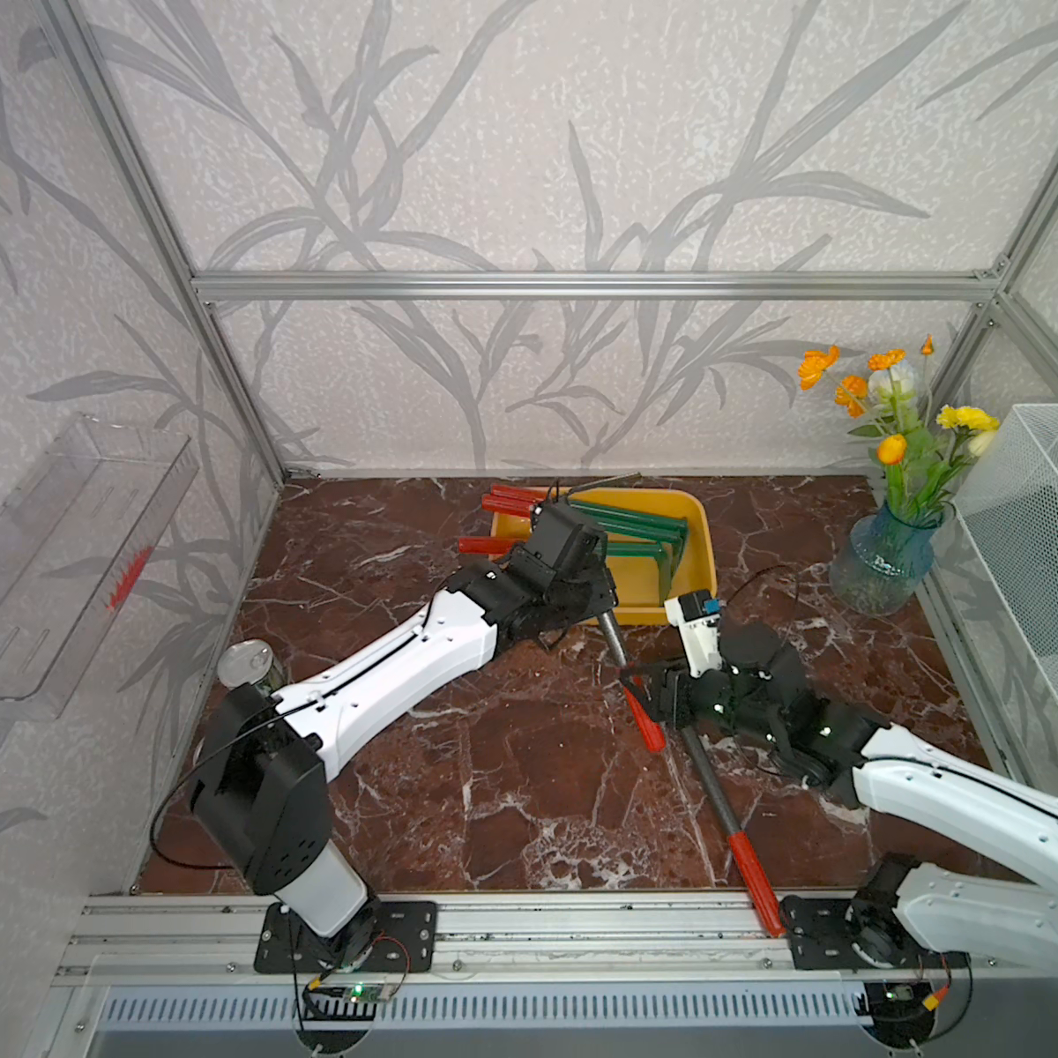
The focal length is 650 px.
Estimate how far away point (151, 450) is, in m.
0.901
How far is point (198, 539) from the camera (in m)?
1.022
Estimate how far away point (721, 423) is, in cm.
119.5
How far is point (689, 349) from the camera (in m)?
1.078
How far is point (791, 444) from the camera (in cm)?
123.9
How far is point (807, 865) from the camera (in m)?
0.807
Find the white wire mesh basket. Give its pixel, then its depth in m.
(1042, 527), 0.991 m
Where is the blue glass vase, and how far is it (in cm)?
(893, 542), 93.2 cm
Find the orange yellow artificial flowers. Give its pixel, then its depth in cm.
(918, 453), 89.1 cm
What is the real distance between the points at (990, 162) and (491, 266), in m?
0.685
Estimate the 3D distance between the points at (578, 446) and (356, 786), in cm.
69.5
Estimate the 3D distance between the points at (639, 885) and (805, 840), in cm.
22.0
